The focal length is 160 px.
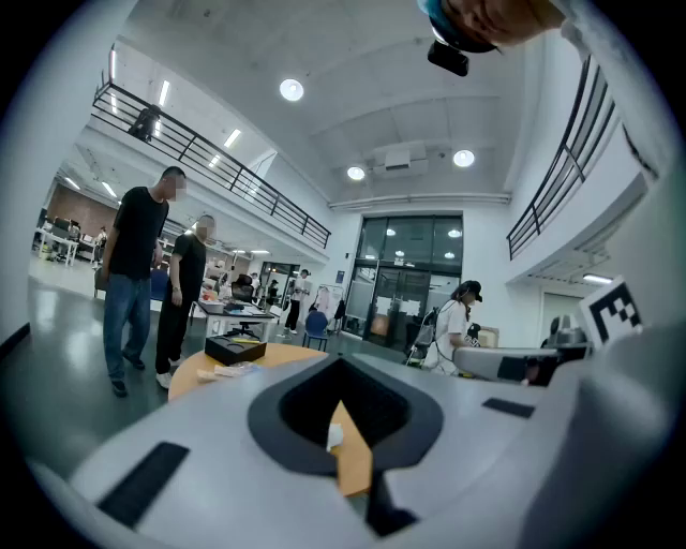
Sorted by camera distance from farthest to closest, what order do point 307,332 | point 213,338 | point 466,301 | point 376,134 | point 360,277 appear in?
point 360,277, point 376,134, point 307,332, point 466,301, point 213,338

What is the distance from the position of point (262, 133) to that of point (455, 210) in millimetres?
5647

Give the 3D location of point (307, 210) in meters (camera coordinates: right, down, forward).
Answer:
(-1.153, -2.075, 4.959)

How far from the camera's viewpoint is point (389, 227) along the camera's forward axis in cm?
528.5

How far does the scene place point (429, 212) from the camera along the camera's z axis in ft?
14.829

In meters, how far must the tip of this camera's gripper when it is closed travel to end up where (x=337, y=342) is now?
4.368

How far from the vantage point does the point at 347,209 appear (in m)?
5.760

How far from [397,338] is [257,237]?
15.717 ft

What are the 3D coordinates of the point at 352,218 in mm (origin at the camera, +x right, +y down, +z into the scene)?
(343, -2078, 5733)

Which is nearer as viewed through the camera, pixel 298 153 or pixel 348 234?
pixel 298 153

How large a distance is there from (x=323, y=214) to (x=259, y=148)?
2.988 metres

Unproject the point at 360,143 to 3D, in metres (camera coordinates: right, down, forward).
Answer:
(0.484, -3.561, 3.644)

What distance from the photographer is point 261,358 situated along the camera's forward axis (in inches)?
28.86

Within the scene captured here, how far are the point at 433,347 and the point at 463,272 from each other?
3.446 meters

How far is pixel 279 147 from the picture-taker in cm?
348.4

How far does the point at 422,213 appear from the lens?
4.659 m

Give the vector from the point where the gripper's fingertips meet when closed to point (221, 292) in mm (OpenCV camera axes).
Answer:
(-1660, 185, 1784)

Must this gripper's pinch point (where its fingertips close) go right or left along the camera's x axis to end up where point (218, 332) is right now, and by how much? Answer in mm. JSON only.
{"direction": "left", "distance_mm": 2283}

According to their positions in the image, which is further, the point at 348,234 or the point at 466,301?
the point at 348,234

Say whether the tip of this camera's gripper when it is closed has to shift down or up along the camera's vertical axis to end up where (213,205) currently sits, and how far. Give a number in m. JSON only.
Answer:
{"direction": "up", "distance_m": 1.422}

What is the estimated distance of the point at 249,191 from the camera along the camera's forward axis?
3341 millimetres

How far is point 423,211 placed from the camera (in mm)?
4547

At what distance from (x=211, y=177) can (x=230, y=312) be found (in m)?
3.201

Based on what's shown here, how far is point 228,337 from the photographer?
69.8cm

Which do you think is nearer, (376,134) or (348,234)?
(376,134)

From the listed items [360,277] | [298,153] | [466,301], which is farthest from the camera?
[360,277]

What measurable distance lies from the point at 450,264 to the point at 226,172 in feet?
19.959
